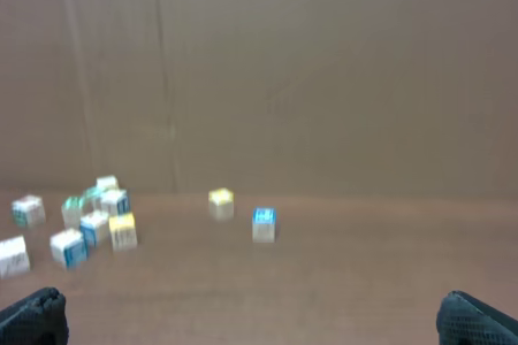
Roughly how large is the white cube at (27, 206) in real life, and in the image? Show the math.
Actual size ≈ 4.3 cm
Endpoints: (25, 197), (31, 225)
Size in pixels = √((31 − 25)² + (225 − 197)²) = 29 px
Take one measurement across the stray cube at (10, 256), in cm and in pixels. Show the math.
Actual size ≈ 4.1 cm
Endpoints: (6, 240), (16, 274)
Size in pixels = √((16 − 6)² + (274 − 240)²) = 35 px
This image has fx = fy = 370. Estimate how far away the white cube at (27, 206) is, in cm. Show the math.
Distance from the camera = focal length × actual size ÷ size in pixels = 370 × 4.3 ÷ 29 = 54.9 cm
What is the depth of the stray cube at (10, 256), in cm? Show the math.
Distance from the camera = focal length × actual size ÷ size in pixels = 370 × 4.1 ÷ 35 = 43.3 cm
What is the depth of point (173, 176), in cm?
66.3
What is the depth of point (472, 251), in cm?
47.6
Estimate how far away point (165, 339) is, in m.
0.34
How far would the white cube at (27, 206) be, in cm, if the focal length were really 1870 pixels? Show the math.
Distance from the camera = focal length × actual size ÷ size in pixels = 1870 × 4.3 ÷ 29 = 277.3 cm
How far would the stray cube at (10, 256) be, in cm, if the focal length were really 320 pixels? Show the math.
Distance from the camera = focal length × actual size ÷ size in pixels = 320 × 4.1 ÷ 35 = 37.5 cm
